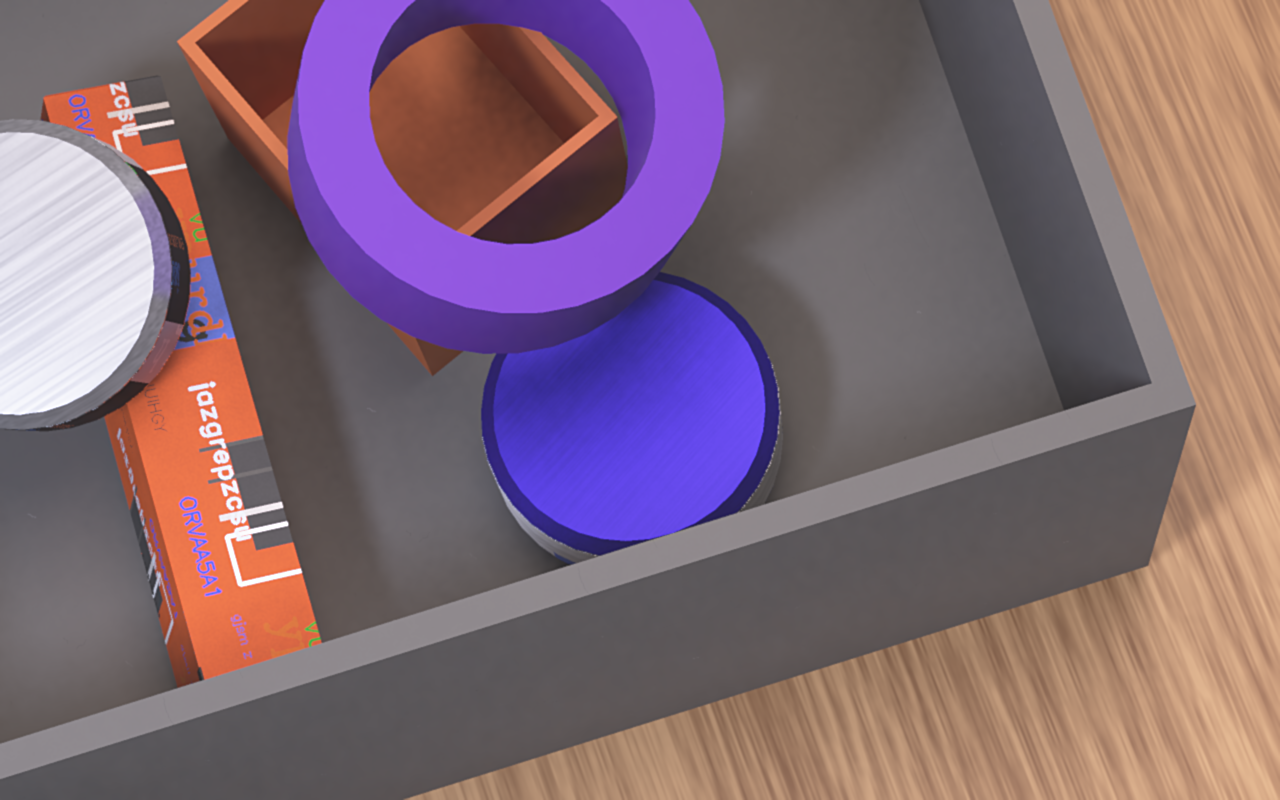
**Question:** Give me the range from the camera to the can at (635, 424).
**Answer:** Looking through the camera, the can at (635, 424) is about 39.3 inches away.

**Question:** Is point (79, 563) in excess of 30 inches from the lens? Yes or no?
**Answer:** Yes

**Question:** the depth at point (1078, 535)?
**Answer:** In this image, the depth of point (1078, 535) is roughly 37.4 inches.

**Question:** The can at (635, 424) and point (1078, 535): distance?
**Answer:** The distance of the can at (635, 424) from point (1078, 535) is about 5.2 inches.

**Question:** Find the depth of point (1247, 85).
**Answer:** Seen from the camera, point (1247, 85) lies at a depth of 41.5 inches.

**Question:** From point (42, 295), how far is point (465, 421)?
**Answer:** The direct distance between point (42, 295) and point (465, 421) works out to 5.5 inches.

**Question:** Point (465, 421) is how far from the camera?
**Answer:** In this image, the depth of point (465, 421) is roughly 40.9 inches.

